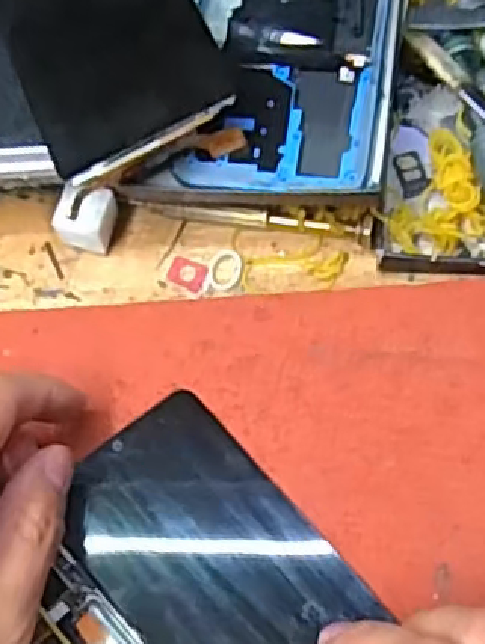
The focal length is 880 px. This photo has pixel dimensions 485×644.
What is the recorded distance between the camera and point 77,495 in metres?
0.309

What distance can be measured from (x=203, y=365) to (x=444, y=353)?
0.294 feet

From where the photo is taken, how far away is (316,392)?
320 millimetres

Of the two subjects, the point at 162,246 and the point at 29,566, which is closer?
the point at 29,566

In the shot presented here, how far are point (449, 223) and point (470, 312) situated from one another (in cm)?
3.5

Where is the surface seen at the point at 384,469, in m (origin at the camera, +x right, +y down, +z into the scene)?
(0.051, 0.053, 0.308)

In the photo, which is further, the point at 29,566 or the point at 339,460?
the point at 339,460

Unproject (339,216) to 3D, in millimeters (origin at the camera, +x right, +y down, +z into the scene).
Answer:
(38, -41, 344)

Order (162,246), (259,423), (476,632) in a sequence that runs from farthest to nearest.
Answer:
(162,246) → (259,423) → (476,632)

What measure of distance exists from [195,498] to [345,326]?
0.085 metres

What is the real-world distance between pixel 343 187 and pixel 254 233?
0.053m

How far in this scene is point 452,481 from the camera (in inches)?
11.93

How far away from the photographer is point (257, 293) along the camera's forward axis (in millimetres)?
344

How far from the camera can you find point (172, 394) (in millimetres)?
327

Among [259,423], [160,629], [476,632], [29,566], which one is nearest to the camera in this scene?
[476,632]

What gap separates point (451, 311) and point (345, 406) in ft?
0.176

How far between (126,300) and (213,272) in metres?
0.036

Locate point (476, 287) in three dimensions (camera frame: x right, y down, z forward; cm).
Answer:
(8.7, -1.3, 32.6)

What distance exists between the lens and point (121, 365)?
0.333 m

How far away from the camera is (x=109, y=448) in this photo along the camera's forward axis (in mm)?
316

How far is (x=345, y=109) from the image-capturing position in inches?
12.64

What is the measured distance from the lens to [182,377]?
0.329 m

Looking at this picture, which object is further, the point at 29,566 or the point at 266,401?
the point at 266,401
